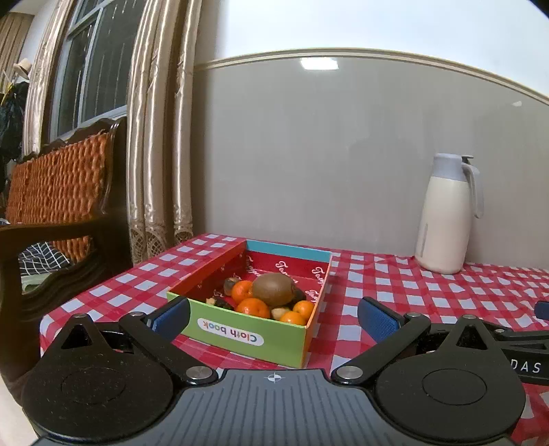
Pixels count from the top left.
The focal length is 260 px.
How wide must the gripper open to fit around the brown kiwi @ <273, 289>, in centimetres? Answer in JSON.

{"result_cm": 5.4}

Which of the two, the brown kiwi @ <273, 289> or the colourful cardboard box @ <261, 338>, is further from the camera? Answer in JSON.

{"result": "brown kiwi"}

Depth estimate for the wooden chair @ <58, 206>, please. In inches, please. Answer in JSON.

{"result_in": 30.8}

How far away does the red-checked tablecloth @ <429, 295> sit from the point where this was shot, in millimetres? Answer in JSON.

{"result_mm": 394}

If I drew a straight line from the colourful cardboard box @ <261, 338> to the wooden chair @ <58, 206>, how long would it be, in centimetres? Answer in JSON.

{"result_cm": 105.7}

